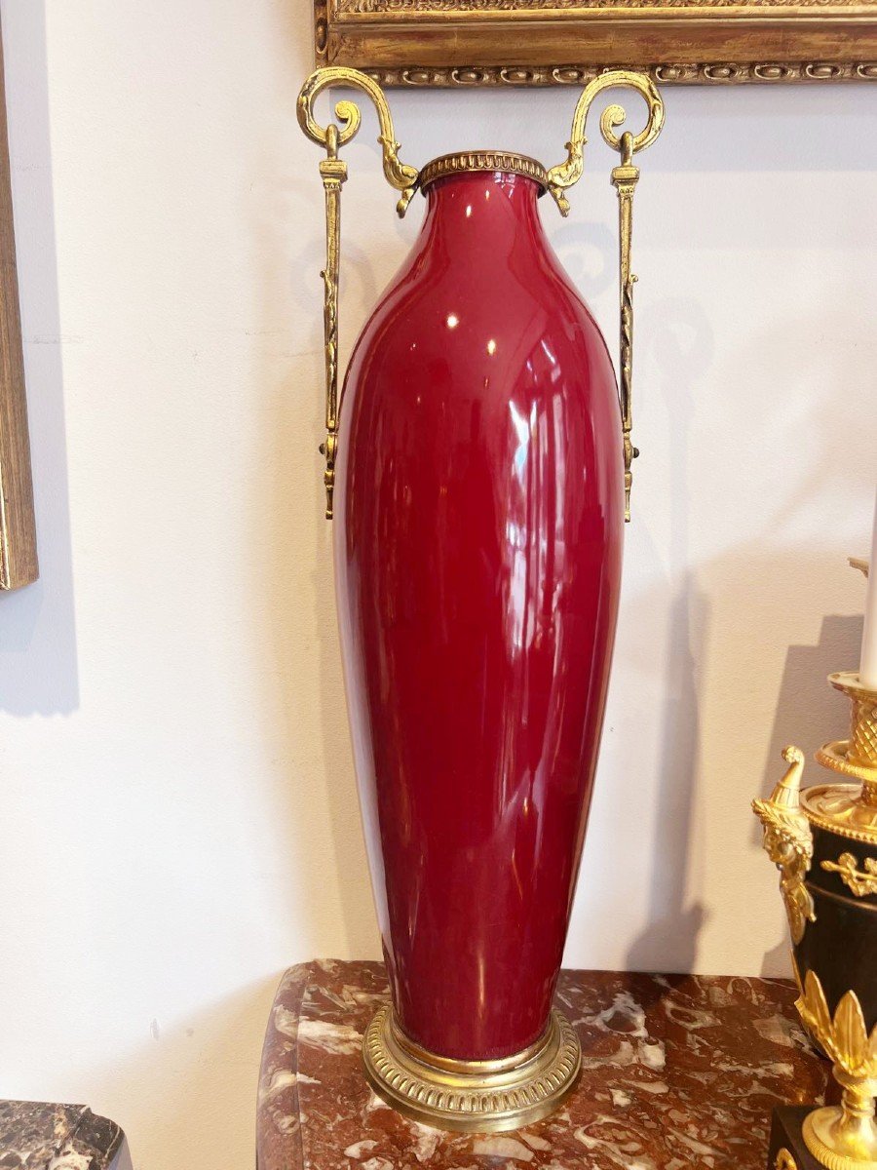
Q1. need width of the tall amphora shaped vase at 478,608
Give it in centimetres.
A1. 17.0

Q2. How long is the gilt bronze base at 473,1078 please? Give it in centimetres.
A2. 13.6

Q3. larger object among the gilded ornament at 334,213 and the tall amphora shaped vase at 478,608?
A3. tall amphora shaped vase

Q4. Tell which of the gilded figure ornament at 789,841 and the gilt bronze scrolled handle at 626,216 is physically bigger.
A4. gilt bronze scrolled handle

